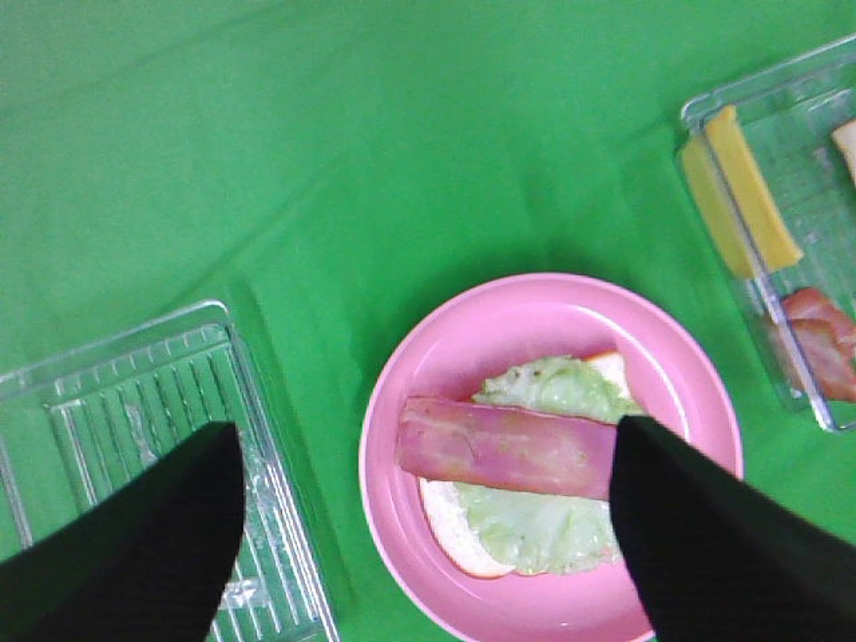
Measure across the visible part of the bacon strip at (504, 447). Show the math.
Physical size ≈ 4.3 cm
Edges: (499, 487), (510, 409)
Apparent size = √((510 - 499)² + (487 - 409)²) = 79 px
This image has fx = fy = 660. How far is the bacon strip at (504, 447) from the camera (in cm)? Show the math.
Depth = focal length × physical size / apparent size = 660 × 4.3 / 79 = 35.9 cm
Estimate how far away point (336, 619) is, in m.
0.382
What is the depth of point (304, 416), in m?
0.394
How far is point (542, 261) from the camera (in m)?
0.405
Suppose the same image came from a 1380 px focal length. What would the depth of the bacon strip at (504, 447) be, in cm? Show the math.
Depth = focal length × physical size / apparent size = 1380 × 4.3 / 79 = 75.1 cm
